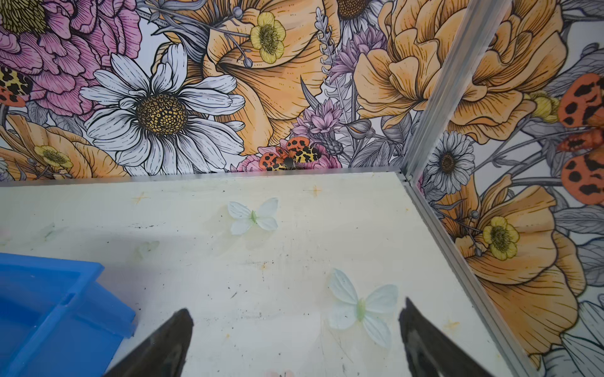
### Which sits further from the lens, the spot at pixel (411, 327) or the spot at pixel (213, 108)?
the spot at pixel (213, 108)

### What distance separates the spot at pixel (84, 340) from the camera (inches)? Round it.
9 inches

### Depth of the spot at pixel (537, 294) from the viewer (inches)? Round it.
11 inches

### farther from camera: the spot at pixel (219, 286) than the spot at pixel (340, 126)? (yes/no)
no

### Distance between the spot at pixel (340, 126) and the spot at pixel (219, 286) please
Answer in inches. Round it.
15 inches

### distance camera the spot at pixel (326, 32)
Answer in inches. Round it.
14 inches

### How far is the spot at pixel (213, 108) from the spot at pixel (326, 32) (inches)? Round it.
10 inches

